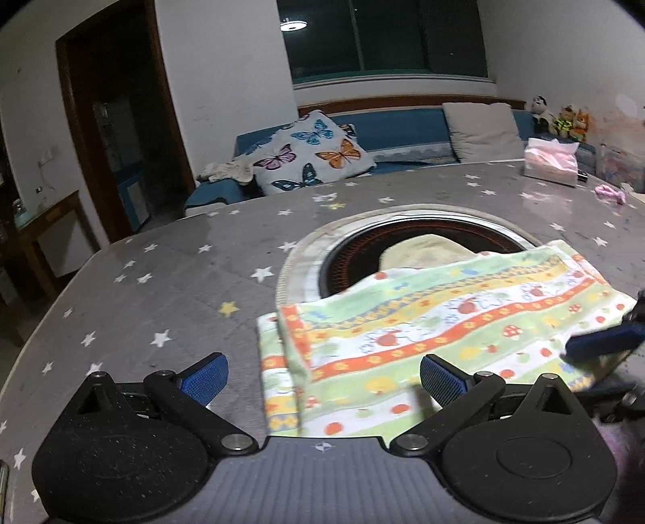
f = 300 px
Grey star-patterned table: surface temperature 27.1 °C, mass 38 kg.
At what distance from the camera does the spot at x=144, y=119 appear?
2.76 m

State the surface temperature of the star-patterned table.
27.1 °C

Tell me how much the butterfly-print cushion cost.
I can't tell what the cushion cost from a photo.

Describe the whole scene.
A black gripper reaches over a grey table with a star pattern, where a colourful striped cloth lies partly over a round dark plate set into the tabletop. Behind the table is a blue sofa with cushions and a few soft toys, and a pink and white tissue box sits near the table's far edge. A dark doorway is on the left and a window is in the back wall.

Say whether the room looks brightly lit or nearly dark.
Brightly lit

I'm trying to tell which is farther from the camera, the pink tissue box seen at x=550, y=161 or the pale yellow cloth seen at x=423, y=252.
the pink tissue box

